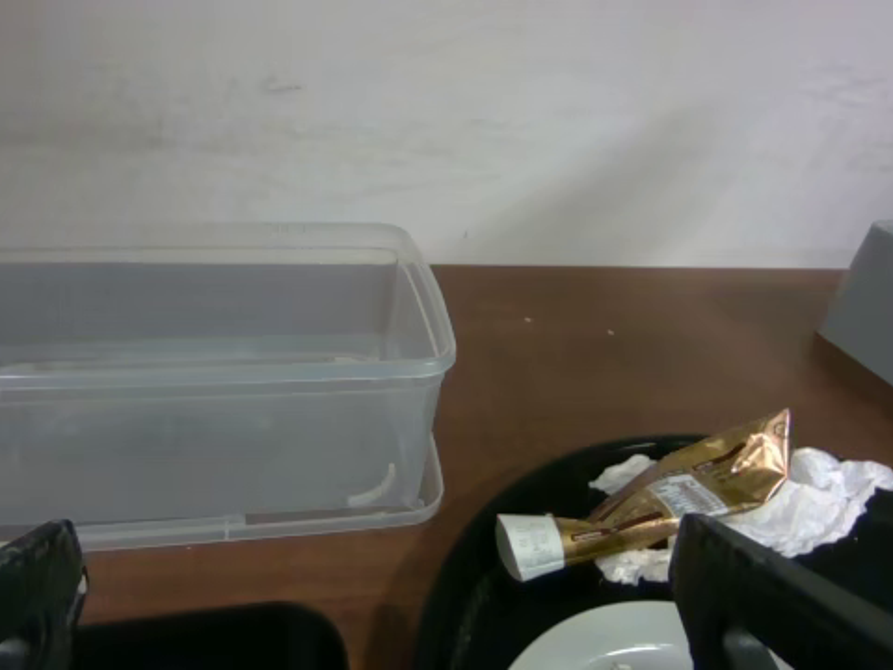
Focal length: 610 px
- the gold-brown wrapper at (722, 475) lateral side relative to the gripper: right
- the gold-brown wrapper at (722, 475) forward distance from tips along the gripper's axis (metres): 0.17
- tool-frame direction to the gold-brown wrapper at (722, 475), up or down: down
